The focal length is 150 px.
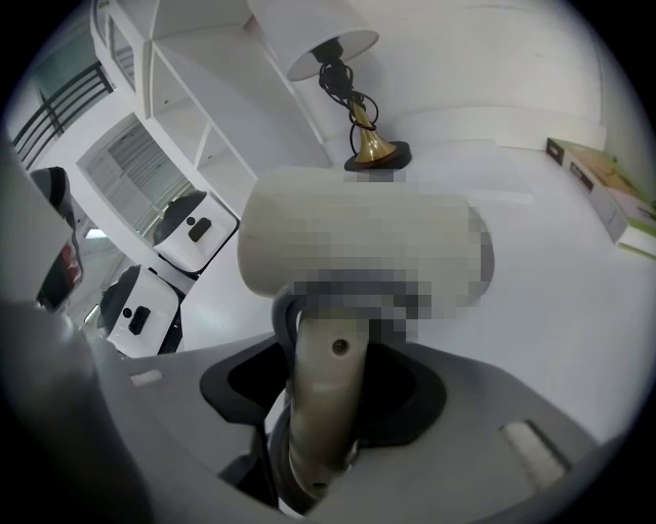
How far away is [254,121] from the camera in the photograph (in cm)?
23.0

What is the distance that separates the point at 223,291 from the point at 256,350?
0.281m

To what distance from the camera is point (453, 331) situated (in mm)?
85

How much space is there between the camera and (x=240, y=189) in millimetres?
465

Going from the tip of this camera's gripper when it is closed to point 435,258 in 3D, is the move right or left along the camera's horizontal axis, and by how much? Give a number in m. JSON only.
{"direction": "right", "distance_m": 0.047}

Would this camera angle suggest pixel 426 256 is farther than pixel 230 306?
No

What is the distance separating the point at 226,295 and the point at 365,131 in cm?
39.3

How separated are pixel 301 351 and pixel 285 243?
52 millimetres

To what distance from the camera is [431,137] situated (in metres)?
0.234

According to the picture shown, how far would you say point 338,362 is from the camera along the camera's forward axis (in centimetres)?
6.2

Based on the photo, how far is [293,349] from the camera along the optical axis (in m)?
0.073

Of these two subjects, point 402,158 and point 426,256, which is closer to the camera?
point 426,256

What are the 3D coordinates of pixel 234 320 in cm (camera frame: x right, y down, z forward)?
(-14.0, 9.5, 20.3)

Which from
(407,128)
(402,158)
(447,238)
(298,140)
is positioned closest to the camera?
(447,238)

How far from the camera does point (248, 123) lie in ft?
0.731

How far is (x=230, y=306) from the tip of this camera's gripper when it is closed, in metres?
0.204

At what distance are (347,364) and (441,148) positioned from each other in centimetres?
36.1

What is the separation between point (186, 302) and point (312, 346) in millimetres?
526

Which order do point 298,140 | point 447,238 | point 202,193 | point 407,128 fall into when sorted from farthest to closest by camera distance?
point 202,193 → point 298,140 → point 407,128 → point 447,238

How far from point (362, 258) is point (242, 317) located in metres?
0.217

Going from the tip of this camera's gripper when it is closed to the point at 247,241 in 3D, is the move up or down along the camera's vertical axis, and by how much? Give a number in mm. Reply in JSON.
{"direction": "up", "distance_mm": 59}

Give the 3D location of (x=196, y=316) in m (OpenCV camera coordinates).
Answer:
(-0.296, 0.134, 0.274)

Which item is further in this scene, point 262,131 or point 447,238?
point 262,131

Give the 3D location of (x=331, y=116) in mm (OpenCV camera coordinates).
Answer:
(11, -355, 306)

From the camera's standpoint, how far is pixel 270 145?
268 mm

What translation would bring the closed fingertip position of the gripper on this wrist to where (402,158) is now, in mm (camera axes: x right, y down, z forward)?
(131, -219, 109)

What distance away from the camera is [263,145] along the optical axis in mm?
259
